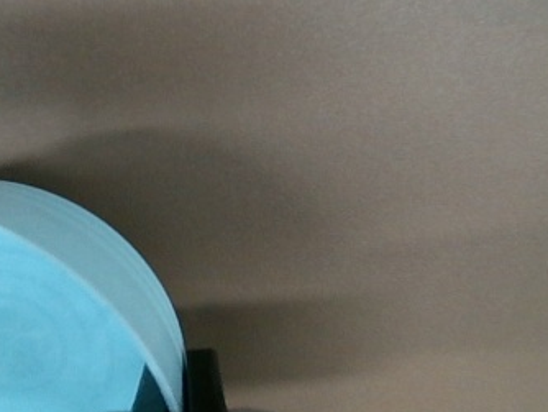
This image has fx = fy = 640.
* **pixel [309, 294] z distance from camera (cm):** 18.4
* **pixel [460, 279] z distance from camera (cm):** 18.7
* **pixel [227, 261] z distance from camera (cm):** 17.9
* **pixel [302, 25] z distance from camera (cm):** 15.8
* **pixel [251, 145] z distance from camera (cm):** 16.8
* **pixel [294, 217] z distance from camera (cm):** 17.6
